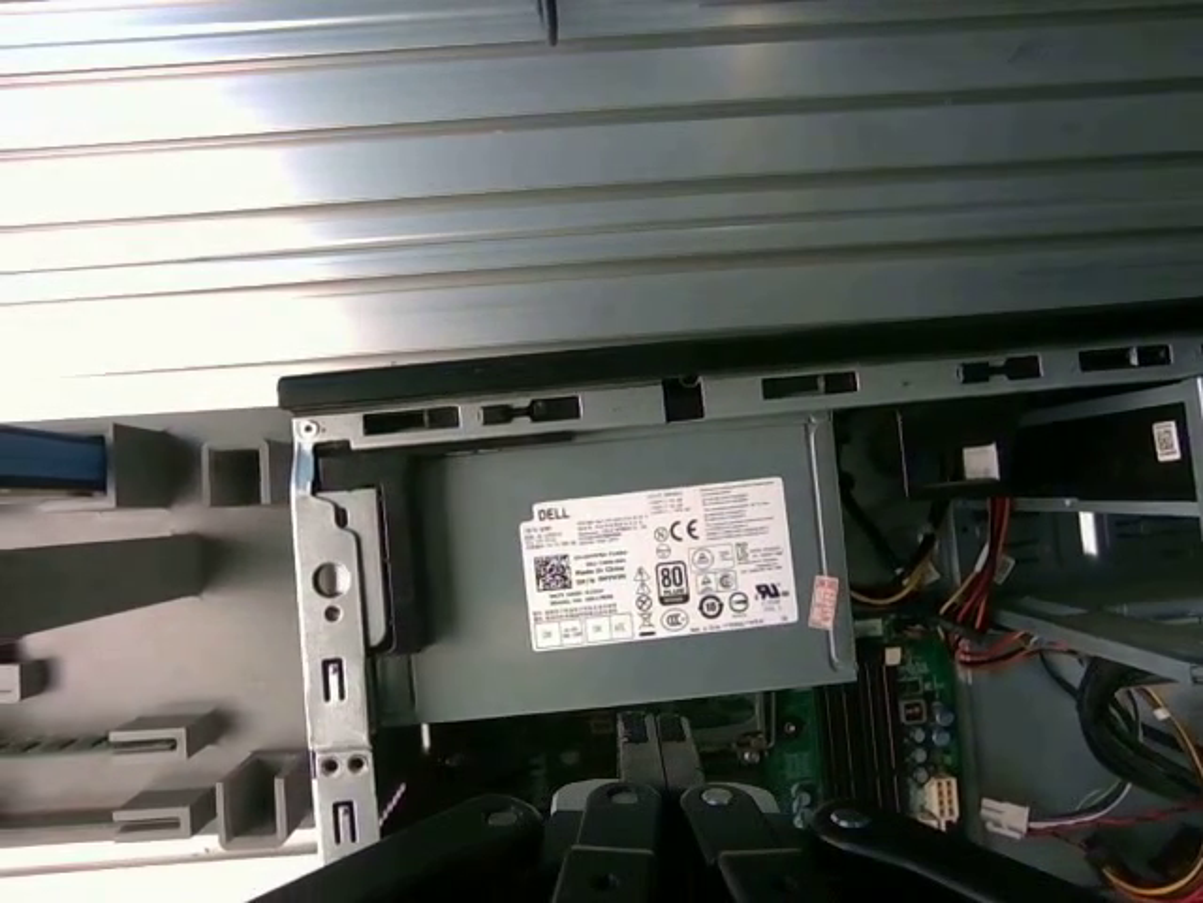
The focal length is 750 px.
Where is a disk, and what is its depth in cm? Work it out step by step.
Pixel: (47, 463)
Endpoints: (52, 489), (55, 433)
Apparent size = √((55 - 52)² + (489 - 433)²) = 56 px
True size ≈ 2.3 cm
Distance from the camera = focal length · true size / apparent size = 750 · 2.3 / 56 = 30.8 cm
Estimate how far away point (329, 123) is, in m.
0.380
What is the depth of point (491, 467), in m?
0.215
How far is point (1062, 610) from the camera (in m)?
0.314
